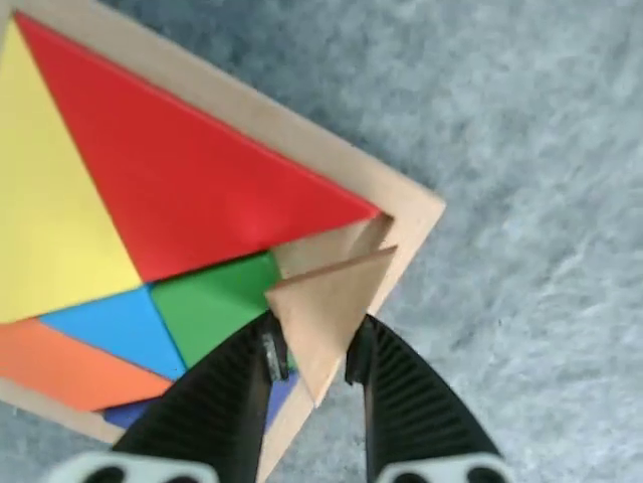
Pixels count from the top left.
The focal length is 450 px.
The point at (339,256) — depth, in inches? Round it. Format: JSON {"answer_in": 5}
closest to cam between the point at (184,364) and the point at (215,86)? Format: JSON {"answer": "point at (215,86)"}
Is the point at (589,419) more remote from the camera than the point at (556,225)? Format: JSON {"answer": true}
Camera distance of the point at (602,372), in inches? Round it. Format: JSON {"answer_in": 6}
Give the depth of the point at (419,339) relative to the camera. (Unit: inches) Round it. Format: JSON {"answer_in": 6}
